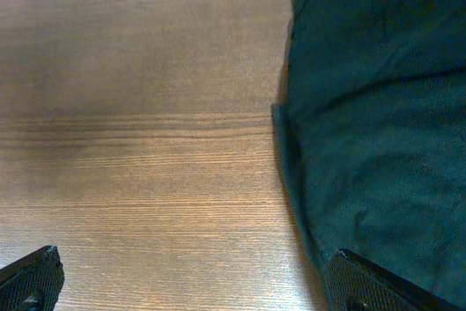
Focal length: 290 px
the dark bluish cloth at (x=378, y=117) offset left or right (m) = 0.17 right
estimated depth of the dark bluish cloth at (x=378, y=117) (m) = 0.26
